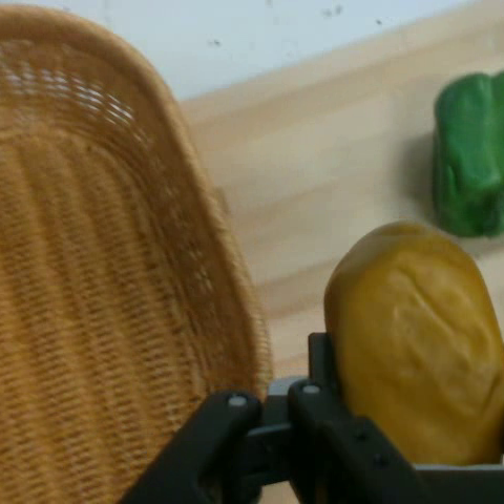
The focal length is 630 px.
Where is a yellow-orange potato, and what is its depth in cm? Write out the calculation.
Pixel: (419, 340)
Edges: (336, 369), (499, 329)
Apparent size = √((499 - 336)² + (369 - 329)²) = 168 px
Actual size ≈ 3.9 cm
Distance from the camera = focal length × actual size / apparent size = 630 × 3.9 / 168 = 14.6 cm
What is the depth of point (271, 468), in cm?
13.2
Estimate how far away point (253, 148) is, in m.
0.41
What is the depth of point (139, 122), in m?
0.38
